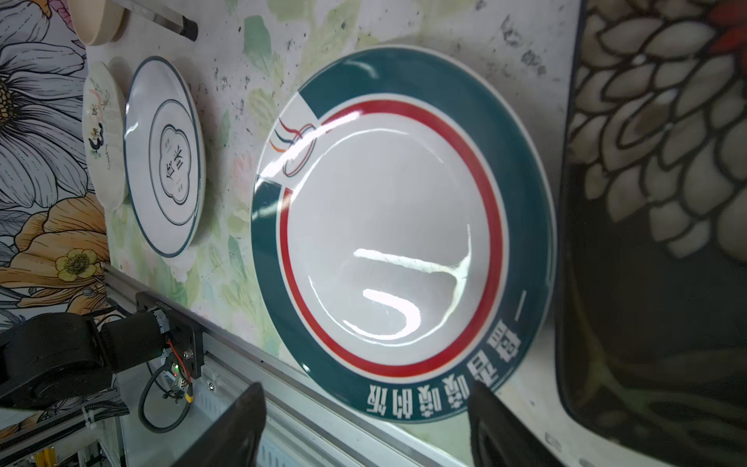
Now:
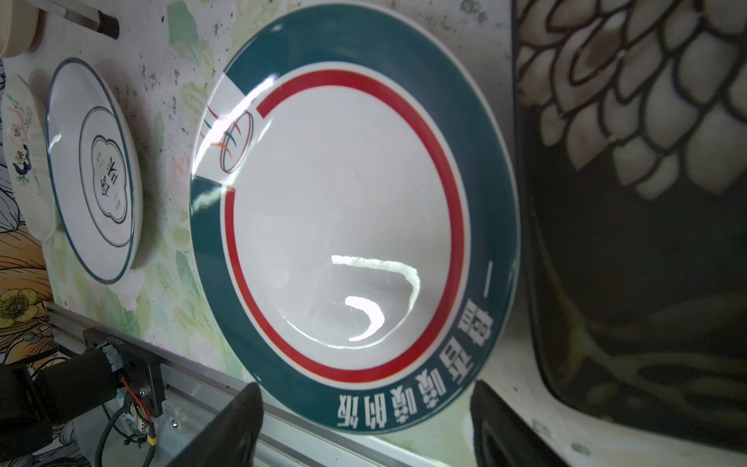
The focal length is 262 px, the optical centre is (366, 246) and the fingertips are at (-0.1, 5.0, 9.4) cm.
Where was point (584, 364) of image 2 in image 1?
[600, 392]
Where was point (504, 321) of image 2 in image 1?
[531, 344]
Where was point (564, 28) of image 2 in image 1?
[617, 99]
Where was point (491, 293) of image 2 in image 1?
[521, 318]
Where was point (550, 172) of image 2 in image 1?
[589, 222]
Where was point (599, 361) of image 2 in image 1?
[613, 391]
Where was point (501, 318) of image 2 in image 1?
[528, 341]
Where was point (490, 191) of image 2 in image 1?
[531, 230]
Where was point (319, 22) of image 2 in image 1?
[390, 62]
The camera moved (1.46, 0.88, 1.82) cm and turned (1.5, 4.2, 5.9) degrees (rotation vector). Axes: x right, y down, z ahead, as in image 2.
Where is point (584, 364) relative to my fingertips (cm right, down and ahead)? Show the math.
Same point in image 1: (600, 392)
Lens distortion: small
Corrected for the turn = (600, 392) rotated by (-1.5, -4.2, -5.9) degrees = (583, 369)
Disparity in y = 369 - 364 = 5 px, too small to triangulate
Depth ≈ 8.8 cm
Right of the camera ≈ 7.4 cm
Down from the camera ≈ 3.7 cm
Offset = (right, down, depth) - fingertips = (7.4, 3.7, 8.8) - (-0.1, 5.0, 9.4) = (7.5, -1.3, -0.6) cm
Between the fingers? no
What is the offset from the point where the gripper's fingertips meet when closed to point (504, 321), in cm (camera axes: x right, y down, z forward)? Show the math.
Same point in image 1: (531, 344)
Lens distortion: small
Corrected for the turn = (531, 344) rotated by (-1.5, -4.2, -5.9) degrees = (516, 331)
Disparity in x = 516 - 504 = 12 px
Pixels from centre = 516 - 366 = 150 px
Depth = (focal length · move right - pixels from centre · move ahead) / disparity = (262 · 1.46 - 150 · 1.82) / 12 = (382.52 - 273) / 12 = 109.52 / 12 = 9.1 cm
Right of the camera ≈ 4.9 cm
Down from the camera ≈ 2.4 cm
Offset = (right, down, depth) - fingertips = (4.9, 2.4, 9.1) - (-0.1, 5.0, 9.4) = (5.0, -2.6, -0.3) cm
Between the fingers? no
